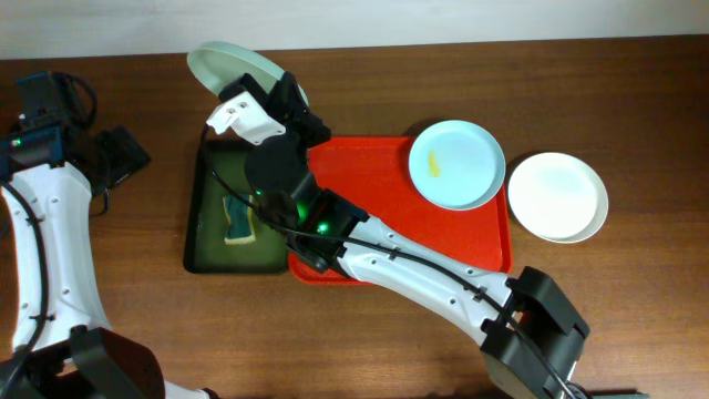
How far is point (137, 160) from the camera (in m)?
0.712
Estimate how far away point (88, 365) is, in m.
0.403
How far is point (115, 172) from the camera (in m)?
0.684
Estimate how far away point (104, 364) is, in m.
0.408
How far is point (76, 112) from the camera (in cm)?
58.6
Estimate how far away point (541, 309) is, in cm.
50.0
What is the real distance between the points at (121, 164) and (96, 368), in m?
0.351
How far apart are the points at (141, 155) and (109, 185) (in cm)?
6.2
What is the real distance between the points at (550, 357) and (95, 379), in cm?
39.8
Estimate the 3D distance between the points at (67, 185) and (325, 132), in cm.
28.2
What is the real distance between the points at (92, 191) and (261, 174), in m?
0.304
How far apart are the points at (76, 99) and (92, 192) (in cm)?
13.7
